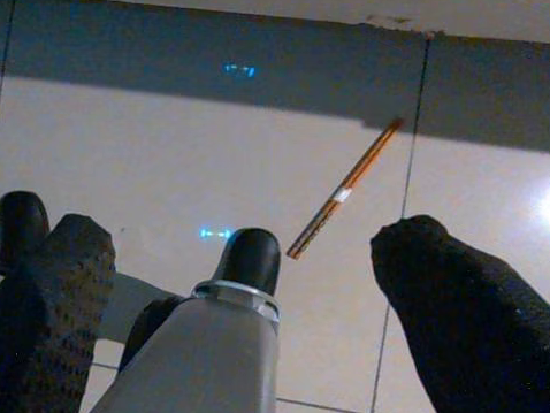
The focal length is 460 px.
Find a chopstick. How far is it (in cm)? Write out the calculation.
Position in the image: (341, 193)
Edge pixels: (291, 256), (401, 119)
Apparent size = √((401 - 291)² + (256 - 119)²) = 176 px
True size ≈ 22.6 cm
Distance from the camera = focal length × true size / apparent size = 460 × 22.6 / 176 = 59.1 cm
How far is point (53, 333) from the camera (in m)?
0.068
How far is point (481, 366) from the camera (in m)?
0.066
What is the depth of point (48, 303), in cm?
6.9
